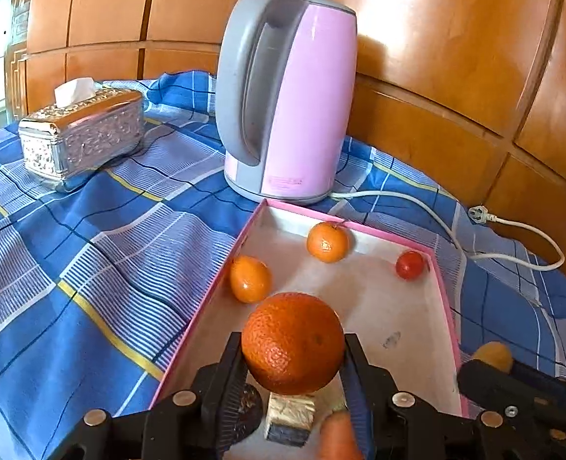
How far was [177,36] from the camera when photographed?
1.740ft

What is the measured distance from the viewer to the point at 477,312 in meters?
0.28

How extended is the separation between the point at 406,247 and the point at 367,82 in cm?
31.0

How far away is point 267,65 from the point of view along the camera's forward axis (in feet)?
0.86

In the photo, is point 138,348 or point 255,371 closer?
point 255,371

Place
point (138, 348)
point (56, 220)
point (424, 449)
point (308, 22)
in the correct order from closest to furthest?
point (424, 449) → point (138, 348) → point (308, 22) → point (56, 220)

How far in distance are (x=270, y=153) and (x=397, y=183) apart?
268 mm

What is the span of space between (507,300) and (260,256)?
32.0cm

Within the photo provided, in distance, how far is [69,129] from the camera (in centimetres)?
28.4

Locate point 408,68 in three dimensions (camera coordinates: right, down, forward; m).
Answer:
(0.199, -0.268, 0.412)

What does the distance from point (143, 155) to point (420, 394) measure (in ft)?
1.49

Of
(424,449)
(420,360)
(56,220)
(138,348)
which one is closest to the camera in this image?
(424,449)

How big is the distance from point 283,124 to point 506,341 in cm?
34.3

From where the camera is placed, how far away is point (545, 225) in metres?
0.41

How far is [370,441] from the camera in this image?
6.1 centimetres

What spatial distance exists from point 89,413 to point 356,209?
359 millimetres

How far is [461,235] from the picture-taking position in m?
0.41

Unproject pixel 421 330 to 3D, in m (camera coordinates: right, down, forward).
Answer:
(0.123, 0.087, 0.238)

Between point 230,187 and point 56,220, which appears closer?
point 56,220

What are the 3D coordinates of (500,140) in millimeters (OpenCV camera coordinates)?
(364, -163, 400)

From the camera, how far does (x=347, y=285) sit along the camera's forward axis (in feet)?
0.88

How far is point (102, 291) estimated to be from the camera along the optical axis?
0.666 feet

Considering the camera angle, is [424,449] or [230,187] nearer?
[424,449]
